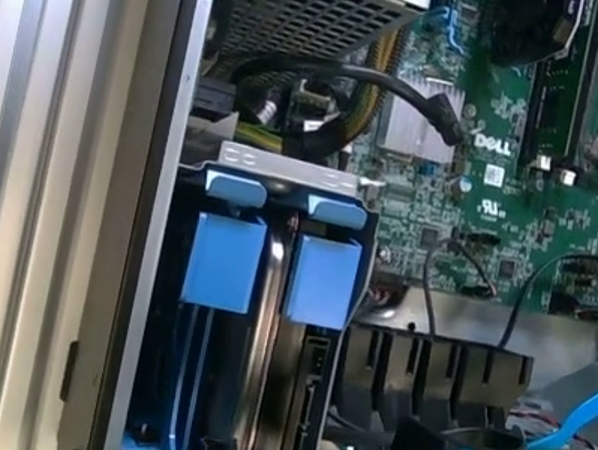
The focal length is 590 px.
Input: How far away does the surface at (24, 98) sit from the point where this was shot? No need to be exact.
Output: 29 cm
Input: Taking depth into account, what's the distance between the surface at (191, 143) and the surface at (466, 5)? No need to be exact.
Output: 25 cm
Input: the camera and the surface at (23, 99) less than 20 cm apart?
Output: no
